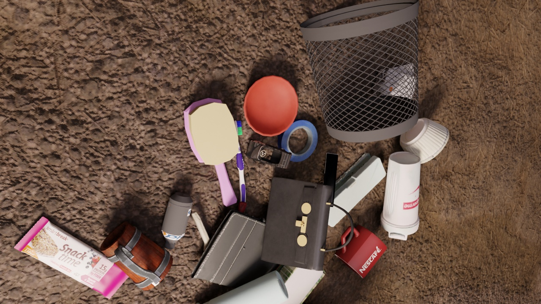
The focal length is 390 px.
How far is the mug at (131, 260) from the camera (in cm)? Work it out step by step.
Edges: (112, 231), (163, 279)
Actual span across the line of sight ≈ 12.6 cm
Apparent span = √((163 − 112)² + (279 − 231)²) = 70 px
Distance from the camera = focal length × actual span ÷ apparent span = 390 × 12.6 ÷ 70 = 70.2 cm
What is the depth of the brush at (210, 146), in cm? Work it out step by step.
Edges: (199, 100), (232, 204)
Actual span across the line of sight ≈ 21.7 cm
Apparent span = √((232 − 199)² + (204 − 100)²) = 109 px
Distance from the camera = focal length × actual span ÷ apparent span = 390 × 21.7 ÷ 109 = 77.6 cm
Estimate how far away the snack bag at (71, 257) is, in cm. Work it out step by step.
Edges: (28, 231), (123, 283)
Actual span across the line of sight ≈ 19.6 cm
Apparent span = √((123 − 28)² + (283 − 231)²) = 108 px
Distance from the camera = focal length × actual span ÷ apparent span = 390 × 19.6 ÷ 108 = 70.8 cm
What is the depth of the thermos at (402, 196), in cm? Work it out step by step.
Edges: (401, 151), (399, 239)
Actual span across the line of sight ≈ 21.8 cm
Apparent span = √((401 − 399)² + (239 − 151)²) = 88 px
Distance from the camera = focal length × actual span ÷ apparent span = 390 × 21.8 ÷ 88 = 96.6 cm
